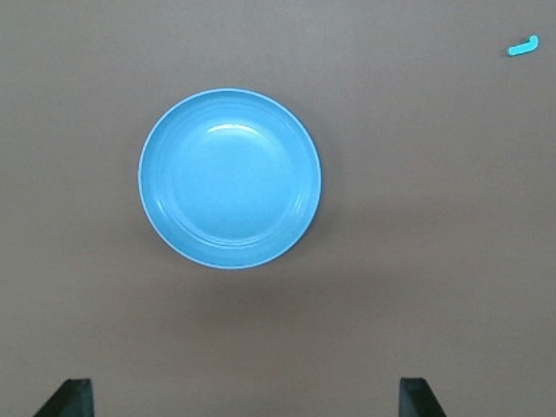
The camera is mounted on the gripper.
In the tool frame, the up-or-down offset from the tool line to the blue plate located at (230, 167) is 0.054 metres up.
The sideways correction needed to align the end effector with the blue plate is 0.046 metres left.
